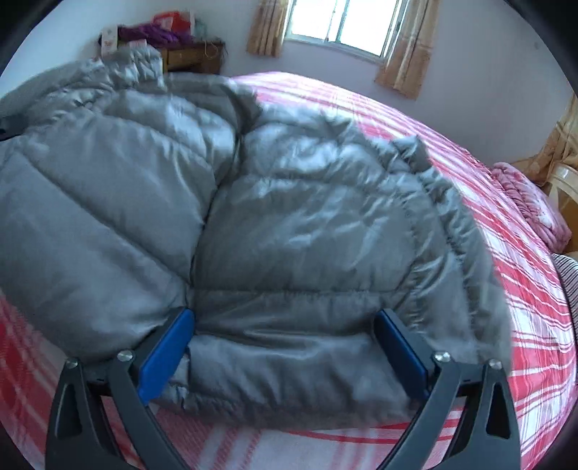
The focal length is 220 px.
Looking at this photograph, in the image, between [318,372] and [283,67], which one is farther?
[283,67]

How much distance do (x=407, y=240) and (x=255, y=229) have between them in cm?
8.5

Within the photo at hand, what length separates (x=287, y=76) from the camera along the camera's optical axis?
2.992ft

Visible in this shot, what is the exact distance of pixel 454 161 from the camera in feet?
1.854

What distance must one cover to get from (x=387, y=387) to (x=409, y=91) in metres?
2.180

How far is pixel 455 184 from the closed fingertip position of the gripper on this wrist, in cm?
50.5

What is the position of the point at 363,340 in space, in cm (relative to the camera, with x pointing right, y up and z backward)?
(3.9, -4.5, -9.6)

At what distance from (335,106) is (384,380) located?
27.12 inches

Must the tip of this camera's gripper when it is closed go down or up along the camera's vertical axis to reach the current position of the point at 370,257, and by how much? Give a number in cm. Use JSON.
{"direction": "up", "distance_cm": 3.2}

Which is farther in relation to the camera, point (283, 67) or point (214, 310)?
point (283, 67)

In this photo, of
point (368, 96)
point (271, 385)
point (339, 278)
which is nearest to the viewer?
point (271, 385)

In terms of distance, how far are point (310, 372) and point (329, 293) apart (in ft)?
0.123

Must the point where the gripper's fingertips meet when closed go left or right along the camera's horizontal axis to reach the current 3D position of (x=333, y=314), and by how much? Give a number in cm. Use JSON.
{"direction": "right", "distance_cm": 2.3}

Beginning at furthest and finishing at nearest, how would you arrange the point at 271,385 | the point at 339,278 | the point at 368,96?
the point at 368,96, the point at 339,278, the point at 271,385

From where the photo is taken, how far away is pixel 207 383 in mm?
78

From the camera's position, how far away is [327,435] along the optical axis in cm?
7.7

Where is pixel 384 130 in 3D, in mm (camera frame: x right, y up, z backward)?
(274, 314, -492)

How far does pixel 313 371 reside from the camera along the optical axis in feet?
0.272

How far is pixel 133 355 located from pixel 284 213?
95mm

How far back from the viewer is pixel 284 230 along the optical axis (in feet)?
0.350

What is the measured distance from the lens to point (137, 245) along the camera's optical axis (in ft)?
0.290

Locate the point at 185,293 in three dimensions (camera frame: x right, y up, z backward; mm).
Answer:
(-48, -23, -101)

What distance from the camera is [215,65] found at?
5.180ft

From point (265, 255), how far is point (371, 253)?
0.174ft

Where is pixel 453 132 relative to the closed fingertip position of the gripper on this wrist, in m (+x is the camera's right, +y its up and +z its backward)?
(1.655, 1.147, -1.317)

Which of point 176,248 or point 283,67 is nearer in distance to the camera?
point 176,248

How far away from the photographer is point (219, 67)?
1.633 meters
